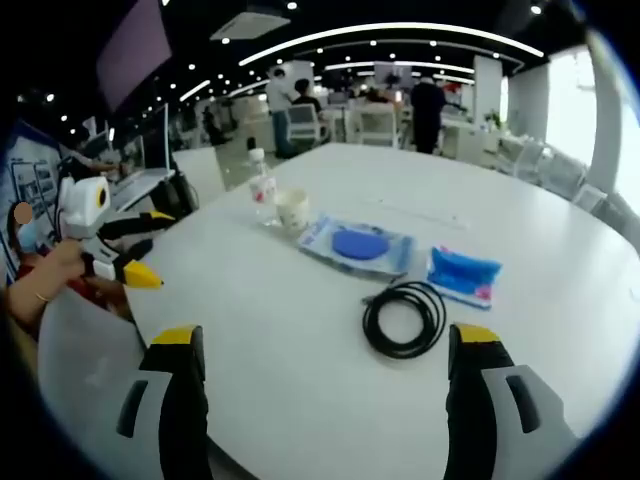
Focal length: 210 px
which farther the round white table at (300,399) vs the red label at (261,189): the red label
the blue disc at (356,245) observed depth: 38.3 cm
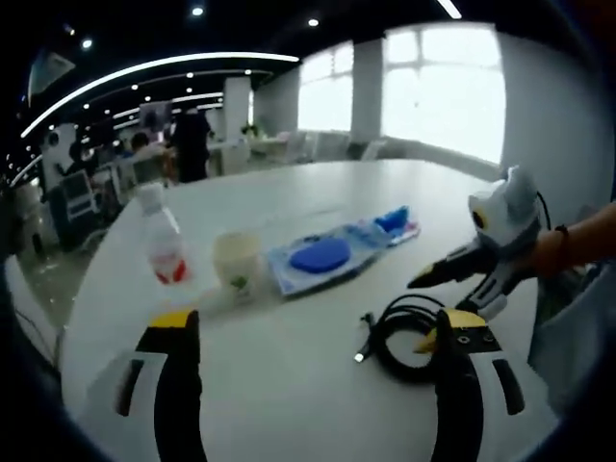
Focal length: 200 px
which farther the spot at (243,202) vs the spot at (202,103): the spot at (202,103)
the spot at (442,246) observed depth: 39.8 cm
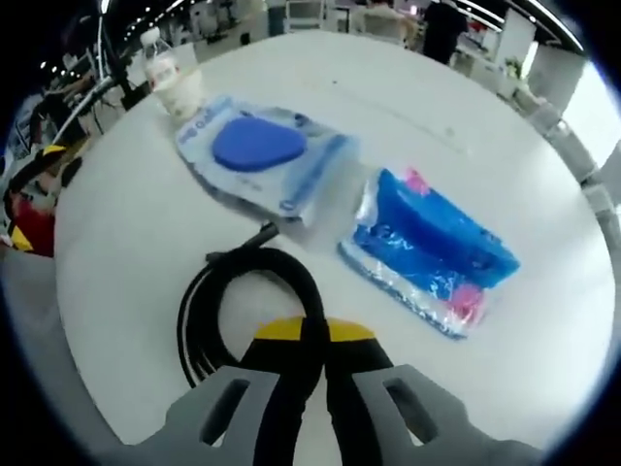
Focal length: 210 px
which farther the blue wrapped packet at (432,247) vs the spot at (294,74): the spot at (294,74)
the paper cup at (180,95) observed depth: 17.7 cm
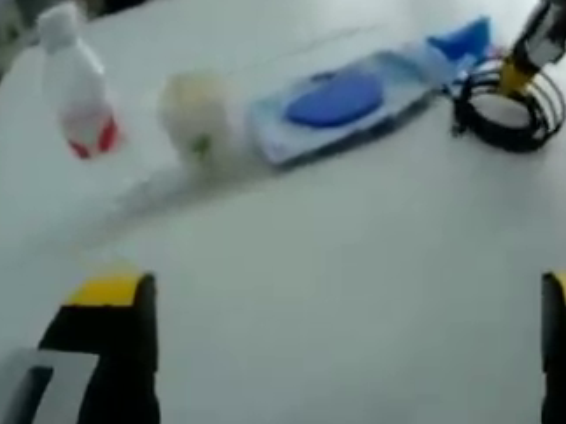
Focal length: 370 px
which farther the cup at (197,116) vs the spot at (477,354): the cup at (197,116)
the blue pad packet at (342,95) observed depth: 37.0 cm
